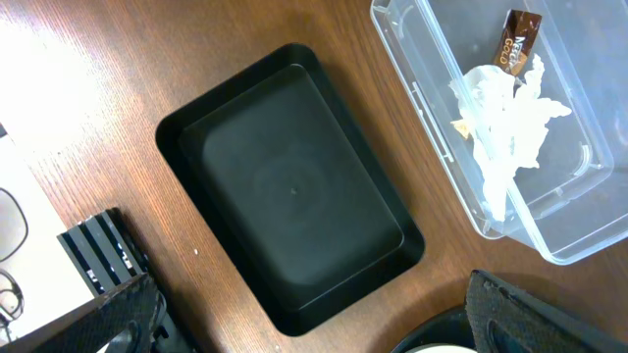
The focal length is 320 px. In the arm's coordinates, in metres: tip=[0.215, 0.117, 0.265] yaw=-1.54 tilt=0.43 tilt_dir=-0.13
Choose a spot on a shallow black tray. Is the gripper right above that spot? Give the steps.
Shallow black tray: at (265, 148)
Spot straight below the gripper: (295, 198)
Gap right in the picture ~ -0.035 m
Gap up in the picture ~ 0.057 m
Picture right, in the arm's axes = (cos(yaw), sin(yaw)) = (cos(-1.54), sin(-1.54)) = (0.031, -1.000)
Picture up, in the arm's axes = (-sin(yaw), cos(yaw)) = (1.000, 0.031)
Move = gap right * picture right + gap up * picture up = -0.035 * (0.031, -1.000) + 0.057 * (1.000, 0.031) = (0.056, 0.037) m
Goal = tip + move = (0.215, 0.117) + (0.056, 0.037) = (0.271, 0.154) m
Distance to move = sqrt(0.056**2 + 0.037**2) = 0.067 m
Lined up (within 0.02 m)? 0.067 >= 0.02, so no
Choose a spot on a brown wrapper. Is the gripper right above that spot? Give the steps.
Brown wrapper: at (522, 24)
Spot straight below the gripper: (295, 198)
Gap right in the picture ~ 0.252 m
Gap up in the picture ~ 0.200 m
Picture right, in the arm's axes = (cos(yaw), sin(yaw)) = (cos(-1.54), sin(-1.54)) = (0.031, -1.000)
Picture up, in the arm's axes = (-sin(yaw), cos(yaw)) = (1.000, 0.031)
Move = gap right * picture right + gap up * picture up = 0.252 * (0.031, -1.000) + 0.200 * (1.000, 0.031) = (0.208, -0.246) m
Goal = tip + move = (0.215, 0.117) + (0.208, -0.246) = (0.423, -0.129) m
Distance to move = sqrt(0.208**2 + (-0.246)**2) = 0.322 m
Lined up (within 0.02 m)? 0.322 >= 0.02, so no
